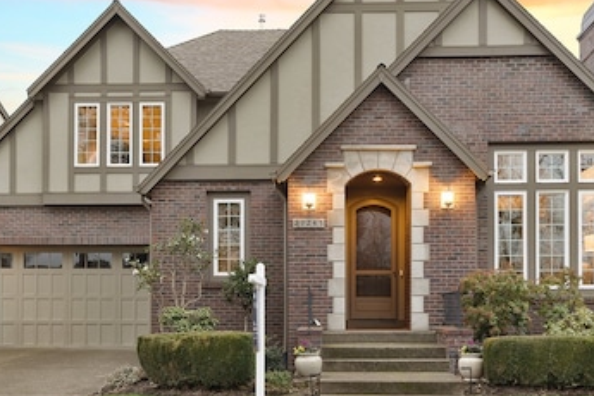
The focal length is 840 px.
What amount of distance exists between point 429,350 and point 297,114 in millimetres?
6162

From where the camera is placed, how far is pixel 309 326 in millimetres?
13961

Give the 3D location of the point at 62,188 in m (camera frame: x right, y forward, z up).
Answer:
(-5.49, 19.77, 0.22)

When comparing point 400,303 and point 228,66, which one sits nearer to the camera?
point 400,303

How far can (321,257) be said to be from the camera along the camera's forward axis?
1432 cm

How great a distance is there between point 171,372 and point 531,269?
7046 millimetres

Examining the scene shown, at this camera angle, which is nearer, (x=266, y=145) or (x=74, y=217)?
(x=266, y=145)

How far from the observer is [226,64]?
21.8 metres

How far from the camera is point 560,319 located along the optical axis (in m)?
13.8

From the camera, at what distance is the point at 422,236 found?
14122mm

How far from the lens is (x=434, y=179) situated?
14.3 m

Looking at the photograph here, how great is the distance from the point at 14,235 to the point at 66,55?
4348 millimetres

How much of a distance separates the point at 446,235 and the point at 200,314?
177 inches

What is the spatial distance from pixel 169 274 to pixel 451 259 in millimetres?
5441

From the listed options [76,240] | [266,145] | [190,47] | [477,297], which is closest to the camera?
[477,297]

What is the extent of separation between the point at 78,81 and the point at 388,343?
415 inches

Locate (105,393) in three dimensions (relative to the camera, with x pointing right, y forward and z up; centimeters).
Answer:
(-293, 1278, -300)

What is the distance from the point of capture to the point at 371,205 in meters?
16.0

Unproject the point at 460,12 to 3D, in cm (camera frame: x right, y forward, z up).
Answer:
(309, 1592, 348)

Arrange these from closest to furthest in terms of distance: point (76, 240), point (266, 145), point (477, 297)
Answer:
point (477, 297) → point (266, 145) → point (76, 240)

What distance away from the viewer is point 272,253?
16.4 meters

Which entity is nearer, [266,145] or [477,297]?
[477,297]

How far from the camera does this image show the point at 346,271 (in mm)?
15633
